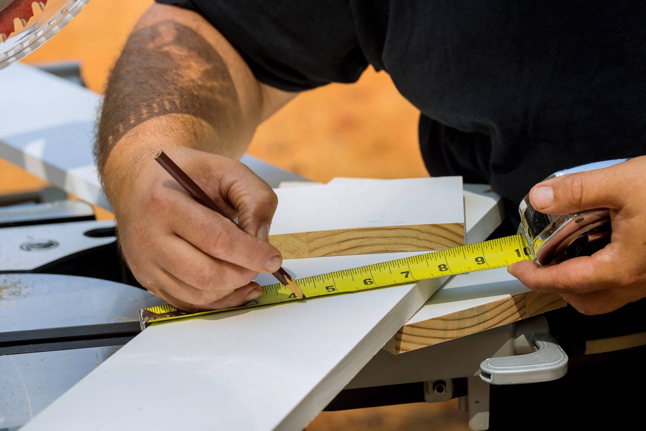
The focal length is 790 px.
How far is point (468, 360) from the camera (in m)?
0.55
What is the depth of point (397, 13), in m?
0.68
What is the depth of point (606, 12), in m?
0.57
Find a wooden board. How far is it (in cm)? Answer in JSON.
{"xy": [370, 217], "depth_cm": 57.7}
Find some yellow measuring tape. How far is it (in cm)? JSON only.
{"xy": [378, 276], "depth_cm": 51.8}
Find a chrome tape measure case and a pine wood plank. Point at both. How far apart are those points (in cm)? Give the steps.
Chrome tape measure case: at (567, 226), depth ≈ 48.4 cm
Pine wood plank: at (370, 240), depth ≈ 56.9 cm
Offset in the image plane ≈ 11.6 cm
Depth offset = 56.9 - 48.4 = 8.5 cm
Straight-line distance = sqrt(offset in the image plane^2 + depth offset^2) = sqrt(11.6^2 + 8.5^2) = 14.4 cm
